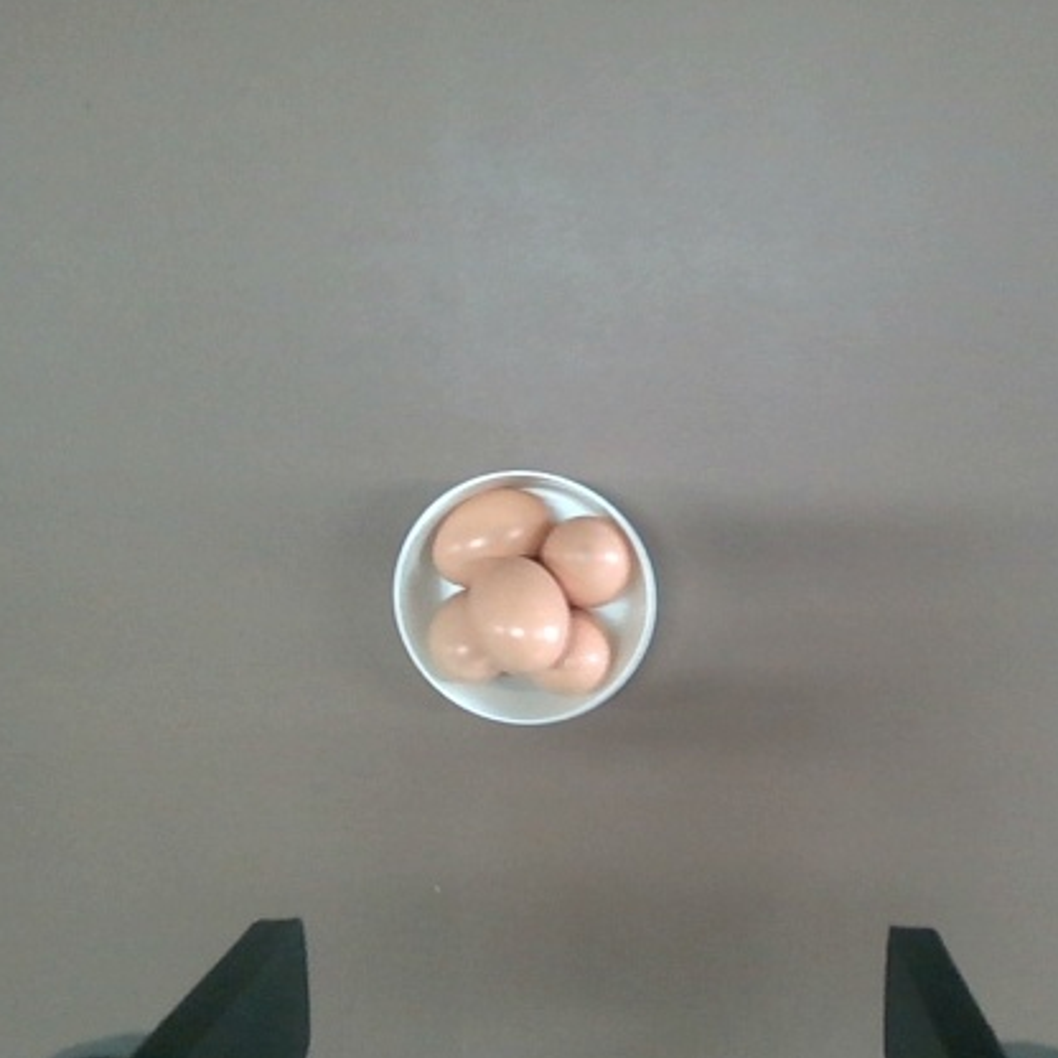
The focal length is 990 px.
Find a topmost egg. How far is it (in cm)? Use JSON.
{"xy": [489, 525], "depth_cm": 45.3}
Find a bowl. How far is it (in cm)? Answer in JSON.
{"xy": [504, 700], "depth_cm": 46.8}
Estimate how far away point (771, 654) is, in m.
0.505
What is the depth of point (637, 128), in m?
0.450
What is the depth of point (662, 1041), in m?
0.553
